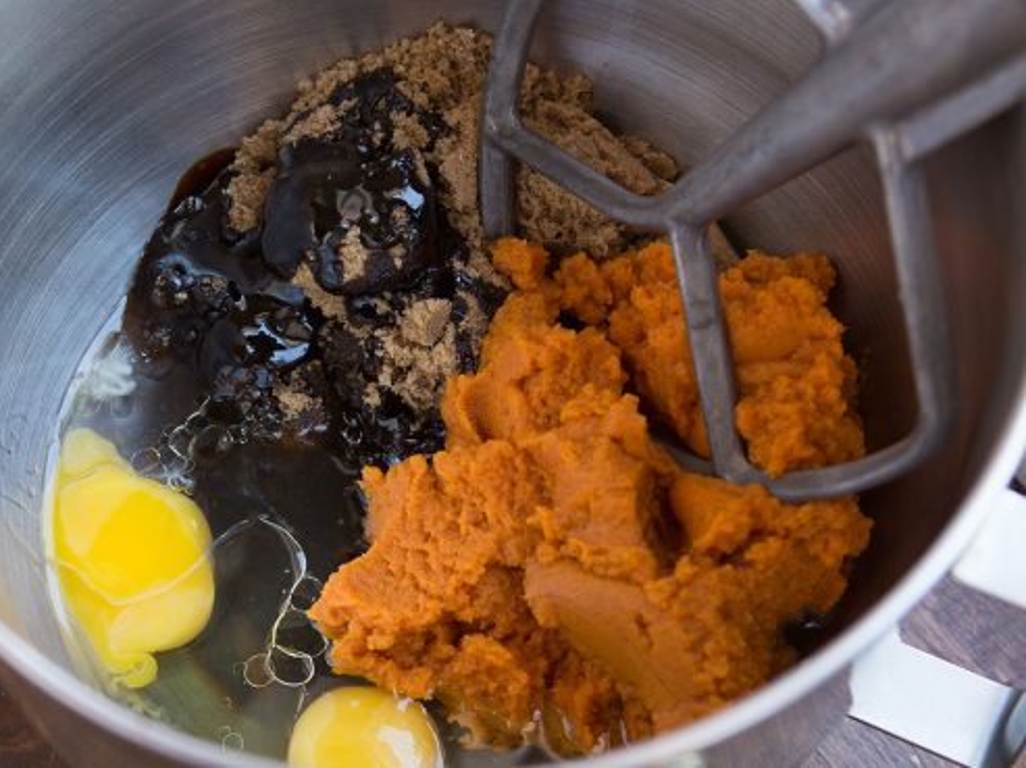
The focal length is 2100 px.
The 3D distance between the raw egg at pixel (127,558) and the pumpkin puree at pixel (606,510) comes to 113 mm.
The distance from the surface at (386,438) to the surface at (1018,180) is 155 mm.
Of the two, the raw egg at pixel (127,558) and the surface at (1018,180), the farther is the raw egg at pixel (127,558).
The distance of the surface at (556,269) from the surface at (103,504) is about 116 mm.
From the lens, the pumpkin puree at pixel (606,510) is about 422 mm away.
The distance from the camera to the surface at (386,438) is 476 mm.
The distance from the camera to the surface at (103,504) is 477 mm.
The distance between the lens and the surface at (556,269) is 481 mm.
